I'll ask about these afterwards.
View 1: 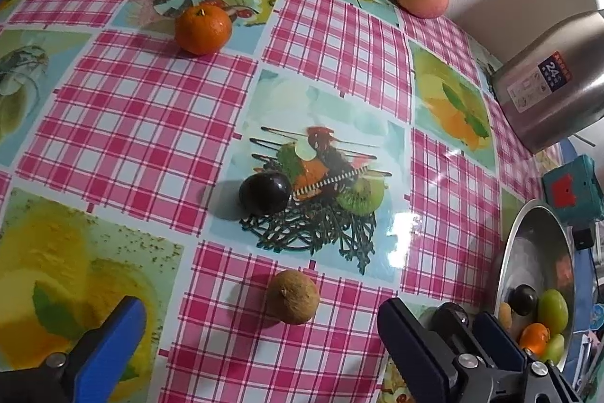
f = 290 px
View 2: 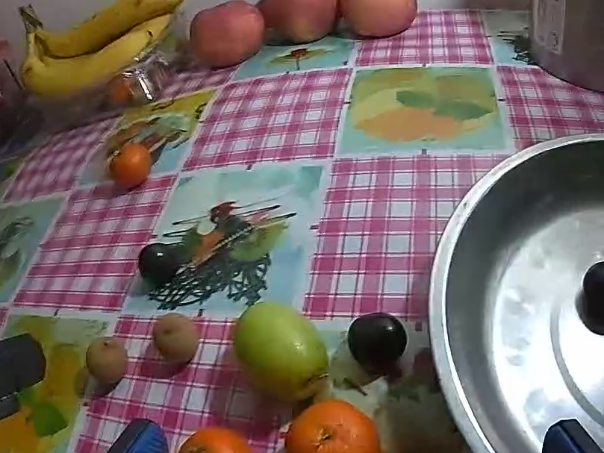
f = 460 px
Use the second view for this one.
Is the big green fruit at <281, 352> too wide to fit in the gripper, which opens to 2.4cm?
yes

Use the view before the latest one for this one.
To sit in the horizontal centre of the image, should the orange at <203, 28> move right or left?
right

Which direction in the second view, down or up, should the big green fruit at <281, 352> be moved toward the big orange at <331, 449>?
down

